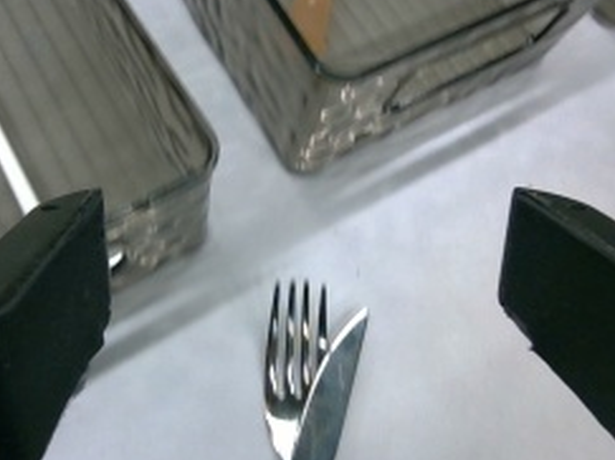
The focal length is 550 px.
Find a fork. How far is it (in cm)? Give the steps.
Location: (292, 365)
Opposite edges: (267, 373), (315, 376)
Size in the image = √((315 - 267)² + (376 - 373)²) = 48 px
Actual size ≈ 1.8 cm
Depth = focal length × actual size / size in the image = 550 × 1.8 / 48 = 20.6 cm
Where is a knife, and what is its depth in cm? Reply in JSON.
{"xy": [327, 395], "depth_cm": 20.0}
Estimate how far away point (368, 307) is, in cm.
21.7
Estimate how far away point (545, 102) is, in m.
0.264
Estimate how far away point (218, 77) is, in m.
0.252
